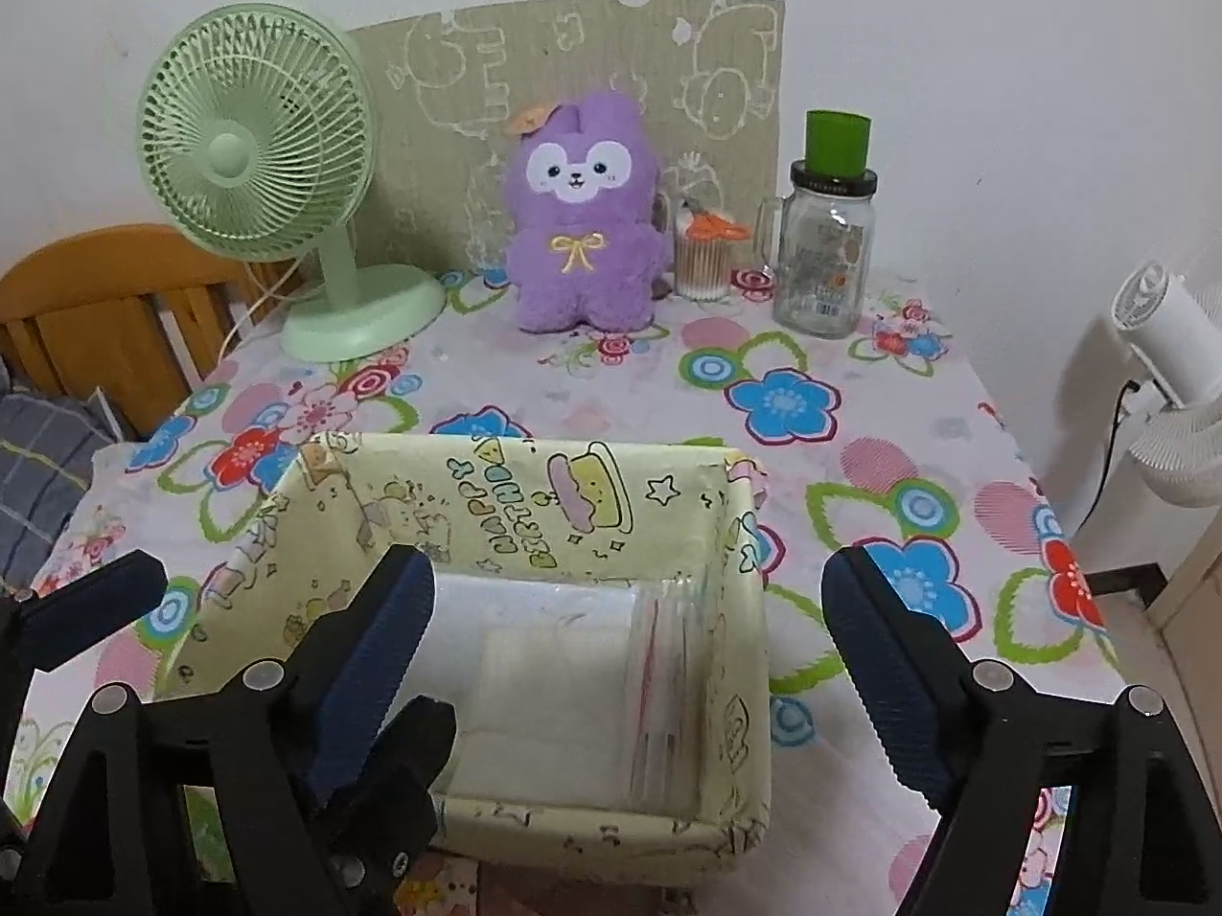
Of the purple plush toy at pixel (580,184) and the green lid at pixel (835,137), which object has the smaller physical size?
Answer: The green lid.
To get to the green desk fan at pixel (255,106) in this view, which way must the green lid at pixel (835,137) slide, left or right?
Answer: Left.
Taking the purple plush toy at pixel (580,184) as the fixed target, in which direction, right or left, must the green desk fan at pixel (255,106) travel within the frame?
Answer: Right.
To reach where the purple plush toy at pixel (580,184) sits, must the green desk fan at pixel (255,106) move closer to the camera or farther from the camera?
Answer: Farther.
